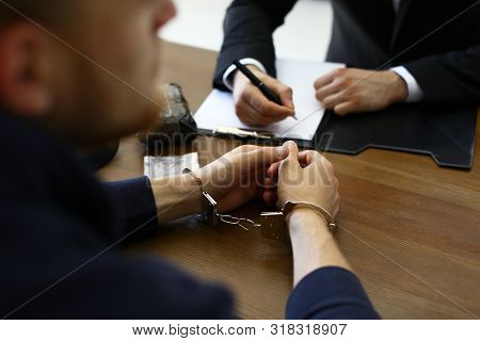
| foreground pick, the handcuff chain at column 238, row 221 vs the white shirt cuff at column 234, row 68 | the handcuff chain |
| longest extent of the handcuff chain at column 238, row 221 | 59 mm |
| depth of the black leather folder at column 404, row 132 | 1128 mm |
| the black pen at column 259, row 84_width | 10 mm |
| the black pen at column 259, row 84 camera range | 1174 mm |
